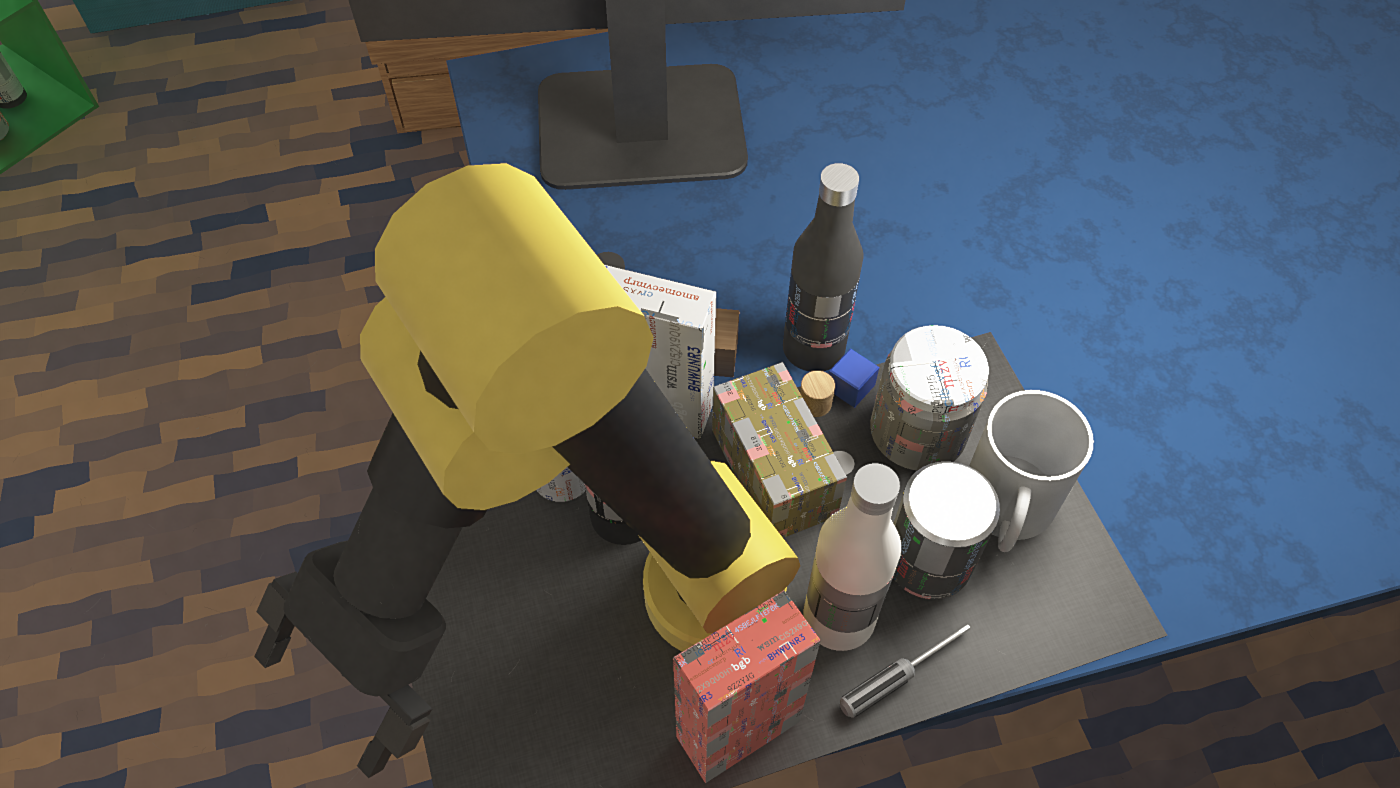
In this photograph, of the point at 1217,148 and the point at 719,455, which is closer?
the point at 719,455

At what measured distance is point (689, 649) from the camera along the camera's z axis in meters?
0.750

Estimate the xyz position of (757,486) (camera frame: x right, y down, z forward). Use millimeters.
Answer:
(48, 77, 958)

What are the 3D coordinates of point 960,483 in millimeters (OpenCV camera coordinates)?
(202, 69, 896)

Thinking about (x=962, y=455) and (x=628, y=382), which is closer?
(x=628, y=382)

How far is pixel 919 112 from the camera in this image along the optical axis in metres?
1.271

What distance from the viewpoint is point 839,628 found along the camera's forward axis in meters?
0.898

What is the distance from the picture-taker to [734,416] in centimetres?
97.1

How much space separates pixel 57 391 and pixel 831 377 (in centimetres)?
149.7

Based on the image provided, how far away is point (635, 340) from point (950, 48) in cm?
95.6

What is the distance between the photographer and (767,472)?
943 millimetres

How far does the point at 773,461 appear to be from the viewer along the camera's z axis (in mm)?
948

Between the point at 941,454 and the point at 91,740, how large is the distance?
1.311m

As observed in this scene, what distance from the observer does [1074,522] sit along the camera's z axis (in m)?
1.001

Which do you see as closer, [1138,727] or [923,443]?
[923,443]

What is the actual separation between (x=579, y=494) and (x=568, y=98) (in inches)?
19.26

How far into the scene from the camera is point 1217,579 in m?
0.974

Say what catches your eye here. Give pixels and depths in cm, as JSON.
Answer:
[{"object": "cylinder", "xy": [818, 392], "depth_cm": 103.3}, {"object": "can", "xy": [943, 528], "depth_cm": 87.5}]
